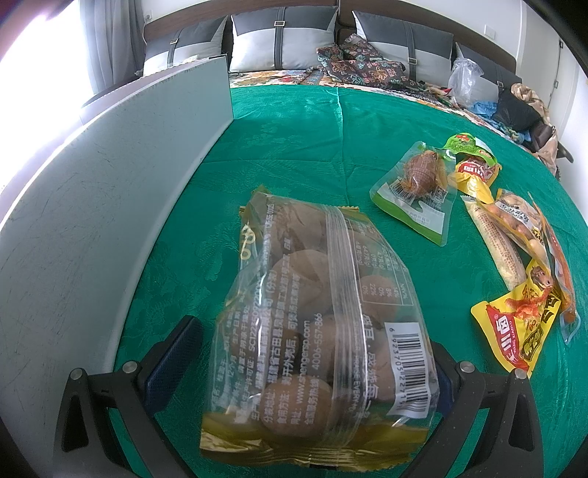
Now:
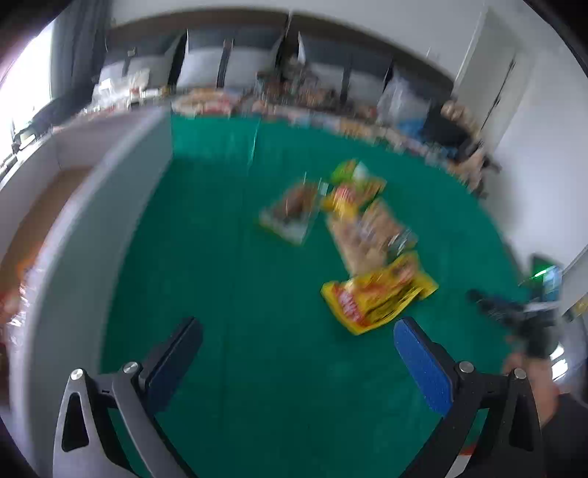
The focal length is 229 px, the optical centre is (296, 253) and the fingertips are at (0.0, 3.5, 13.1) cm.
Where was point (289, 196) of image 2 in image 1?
[413, 165]
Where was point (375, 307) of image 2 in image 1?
[530, 337]
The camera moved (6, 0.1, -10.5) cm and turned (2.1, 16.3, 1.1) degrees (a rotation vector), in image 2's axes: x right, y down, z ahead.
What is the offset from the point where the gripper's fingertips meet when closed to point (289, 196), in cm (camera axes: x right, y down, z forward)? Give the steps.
Same point in image 1: (413, 165)
Lens distortion: too large to triangulate
Estimated depth ≈ 30.3 cm
Right of the camera = (x - centre x) * depth / focal length = (289 - 296) * 30.3 / 229 = -0.9 cm
Down from the camera = (y - centre y) * depth / focal length = (196 - 253) * 30.3 / 229 = -7.5 cm
From the fingertips = (right, down, depth) - fingertips = (-0.9, -7.5, 30.3) - (0.0, 3.5, 13.1) = (-0.9, -11.0, 17.2) cm
Between the fingers? no
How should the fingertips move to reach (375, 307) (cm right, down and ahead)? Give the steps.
Same point in image 1: (530, 337)
Lens distortion: too large to triangulate
Estimated depth ≈ 23.0 cm
Right of the camera ≈ 8.5 cm
Down from the camera ≈ 5.9 cm
From the fingertips = (right, down, depth) - fingertips = (8.5, 5.9, 23.0) - (0.0, 3.5, 13.1) = (8.5, 2.4, 9.9) cm
Between the fingers? no
